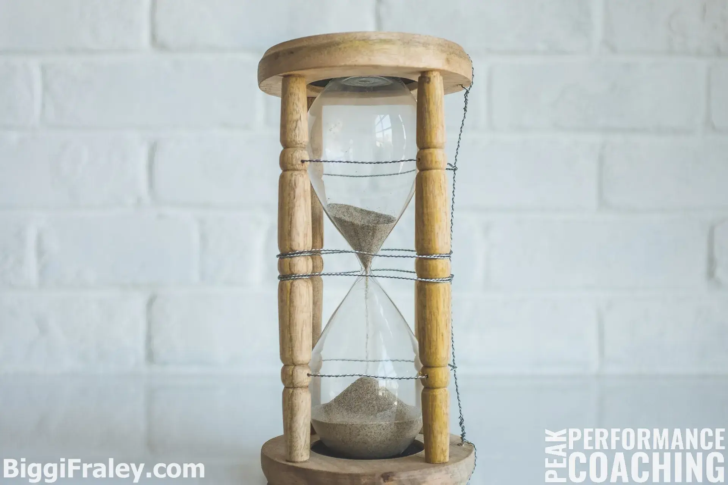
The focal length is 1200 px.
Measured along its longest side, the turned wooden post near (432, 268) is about 9in.
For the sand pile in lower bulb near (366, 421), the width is 3in.
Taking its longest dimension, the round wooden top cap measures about 5in.
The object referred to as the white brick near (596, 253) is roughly 8in long.
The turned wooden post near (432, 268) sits 29in from the camera.
